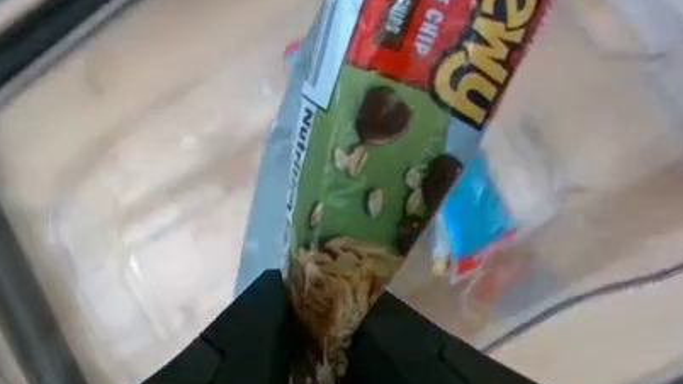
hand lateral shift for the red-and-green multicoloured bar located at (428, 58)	right by 0.01 meters
